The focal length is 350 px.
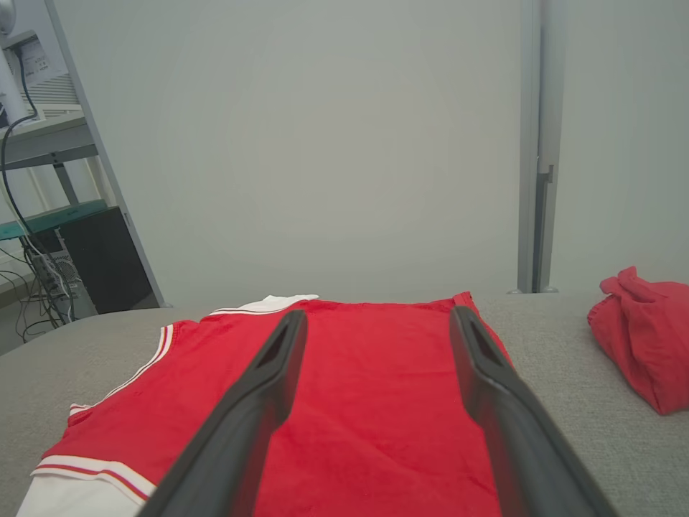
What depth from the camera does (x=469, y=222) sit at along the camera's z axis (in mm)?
739

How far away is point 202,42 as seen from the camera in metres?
0.77

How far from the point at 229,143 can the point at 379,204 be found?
35.6 cm

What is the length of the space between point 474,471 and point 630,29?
0.72m

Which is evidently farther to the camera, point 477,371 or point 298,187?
point 298,187

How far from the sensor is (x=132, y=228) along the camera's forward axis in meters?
0.98

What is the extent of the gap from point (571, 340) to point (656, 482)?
16.6 centimetres

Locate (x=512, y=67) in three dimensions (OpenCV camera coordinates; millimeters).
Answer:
(297, -339, 631)

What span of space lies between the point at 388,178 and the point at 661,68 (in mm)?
499

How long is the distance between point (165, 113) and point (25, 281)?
7.648 feet

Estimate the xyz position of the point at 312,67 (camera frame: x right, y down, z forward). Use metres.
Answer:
(-0.060, -0.368, 0.726)

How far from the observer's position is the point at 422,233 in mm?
773

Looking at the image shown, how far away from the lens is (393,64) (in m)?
0.69

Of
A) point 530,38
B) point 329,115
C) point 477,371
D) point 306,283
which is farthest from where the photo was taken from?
point 306,283

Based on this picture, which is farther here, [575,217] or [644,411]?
[575,217]

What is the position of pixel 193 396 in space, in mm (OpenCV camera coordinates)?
(-149, 136, 353)

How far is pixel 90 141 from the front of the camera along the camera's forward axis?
1.05m

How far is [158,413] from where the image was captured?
13.23 inches

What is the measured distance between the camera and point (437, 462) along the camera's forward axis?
23.4cm

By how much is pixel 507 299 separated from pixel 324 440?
1.044 ft

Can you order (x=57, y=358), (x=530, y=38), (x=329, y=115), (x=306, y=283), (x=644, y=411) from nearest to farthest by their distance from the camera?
(x=644, y=411) → (x=57, y=358) → (x=530, y=38) → (x=329, y=115) → (x=306, y=283)

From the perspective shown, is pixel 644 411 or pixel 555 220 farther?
pixel 555 220

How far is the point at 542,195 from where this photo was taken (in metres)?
0.69
